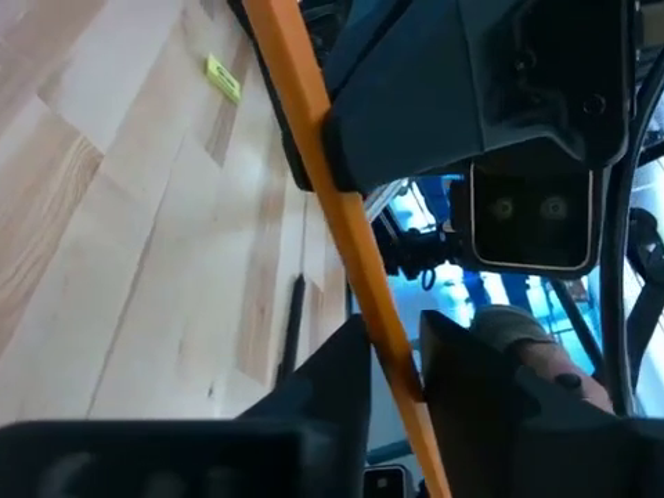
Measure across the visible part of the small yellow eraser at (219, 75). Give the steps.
True span ≈ 4.4 cm
Endpoints: (207, 62), (240, 97)
Apparent span = √((240 − 207)² + (97 − 62)²) = 48 px
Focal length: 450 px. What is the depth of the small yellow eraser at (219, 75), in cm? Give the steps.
Distance from the camera = focal length × true span / apparent span = 450 × 4.4 / 48 = 41.3 cm
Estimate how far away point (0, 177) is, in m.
0.196
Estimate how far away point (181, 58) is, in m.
0.358
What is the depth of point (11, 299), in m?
0.186
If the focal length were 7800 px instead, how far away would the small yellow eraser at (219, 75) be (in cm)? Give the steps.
Distance from the camera = focal length × true span / apparent span = 7800 × 4.4 / 48 = 715.0 cm
